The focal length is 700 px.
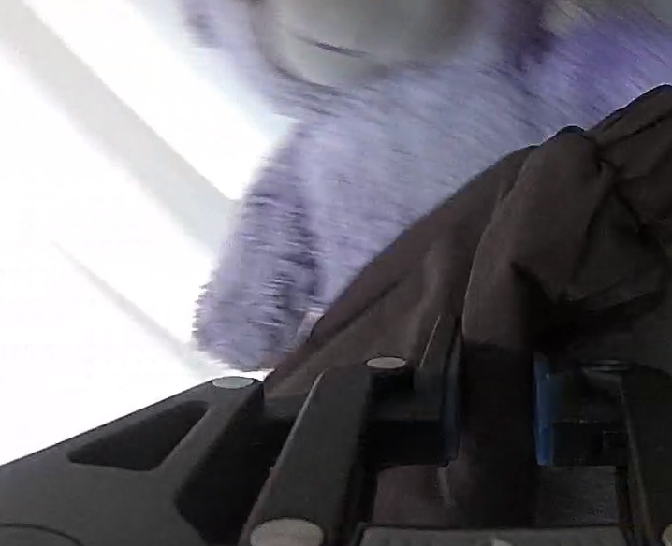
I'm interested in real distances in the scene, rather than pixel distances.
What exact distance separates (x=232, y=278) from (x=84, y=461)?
23.8 centimetres

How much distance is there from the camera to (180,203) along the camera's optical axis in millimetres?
480

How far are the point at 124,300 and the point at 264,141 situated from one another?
0.488ft

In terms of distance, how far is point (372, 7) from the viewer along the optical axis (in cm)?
24.3

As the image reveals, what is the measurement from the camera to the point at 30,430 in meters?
0.463

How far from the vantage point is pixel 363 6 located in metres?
0.243

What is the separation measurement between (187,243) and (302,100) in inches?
8.69

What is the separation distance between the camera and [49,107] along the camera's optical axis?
438mm

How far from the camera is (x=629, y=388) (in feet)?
0.280

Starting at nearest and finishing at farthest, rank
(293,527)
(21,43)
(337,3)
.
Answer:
(293,527) < (337,3) < (21,43)

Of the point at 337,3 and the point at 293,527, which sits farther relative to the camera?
the point at 337,3

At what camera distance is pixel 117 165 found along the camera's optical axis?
1.510ft

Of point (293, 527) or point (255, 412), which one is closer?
point (293, 527)

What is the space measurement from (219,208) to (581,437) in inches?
16.68

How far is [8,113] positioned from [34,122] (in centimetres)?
2.0

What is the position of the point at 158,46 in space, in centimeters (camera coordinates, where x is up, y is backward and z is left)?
(15.1, -45.9, 12.8)

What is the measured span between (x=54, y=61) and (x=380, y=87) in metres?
0.280

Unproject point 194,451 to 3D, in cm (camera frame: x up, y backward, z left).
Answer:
(-2.0, -7.8, 1.7)

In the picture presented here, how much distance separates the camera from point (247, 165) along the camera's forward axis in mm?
491

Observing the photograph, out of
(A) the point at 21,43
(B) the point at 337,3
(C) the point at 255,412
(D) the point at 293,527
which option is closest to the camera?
(D) the point at 293,527

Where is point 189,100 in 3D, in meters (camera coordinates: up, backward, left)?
(0.116, -0.472, 0.105)

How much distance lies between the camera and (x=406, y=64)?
10.06 inches

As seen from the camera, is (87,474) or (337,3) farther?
(337,3)
